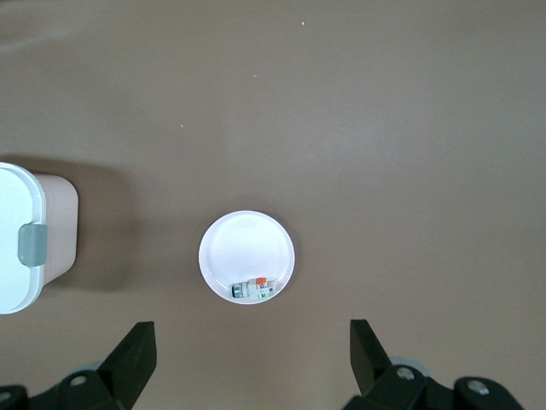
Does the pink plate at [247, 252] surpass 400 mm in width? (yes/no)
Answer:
No
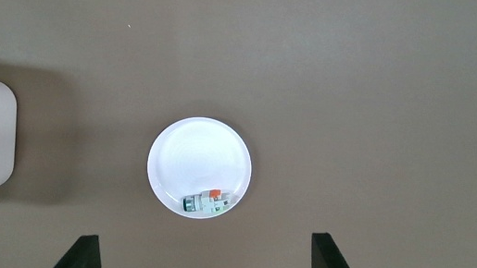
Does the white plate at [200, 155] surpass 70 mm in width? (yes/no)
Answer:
Yes
